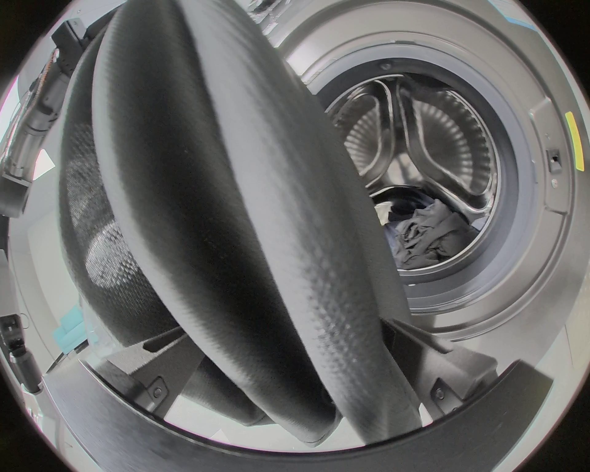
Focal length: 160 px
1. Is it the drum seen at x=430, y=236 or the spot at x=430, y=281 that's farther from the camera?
That would be the drum seen at x=430, y=236.
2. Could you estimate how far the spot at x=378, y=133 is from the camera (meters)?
Around 0.339 m.
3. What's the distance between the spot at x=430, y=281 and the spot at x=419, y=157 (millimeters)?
Close to 291 mm.
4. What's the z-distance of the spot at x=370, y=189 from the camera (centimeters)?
41.9 cm or so.
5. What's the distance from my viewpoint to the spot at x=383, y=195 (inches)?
Roughly 16.1 in.
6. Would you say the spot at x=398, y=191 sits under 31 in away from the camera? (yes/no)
Yes.
